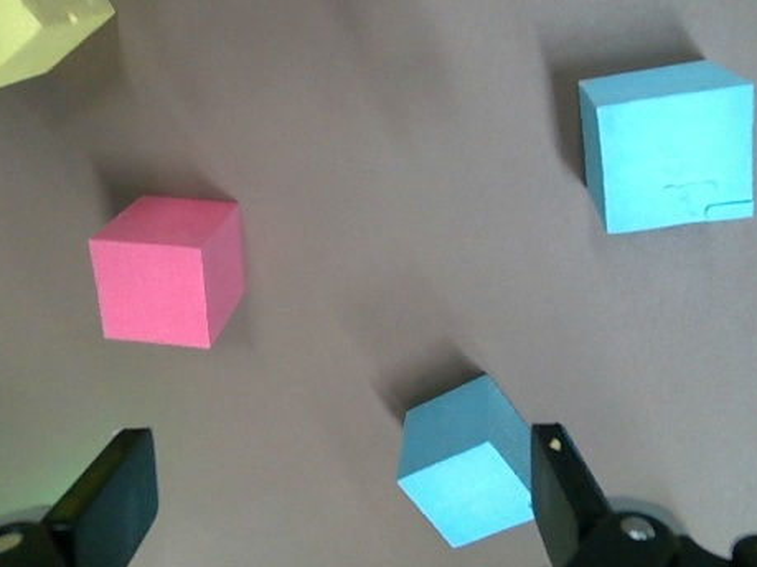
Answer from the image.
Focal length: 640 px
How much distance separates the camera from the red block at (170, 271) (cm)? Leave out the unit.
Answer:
31.8
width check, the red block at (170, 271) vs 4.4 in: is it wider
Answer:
no
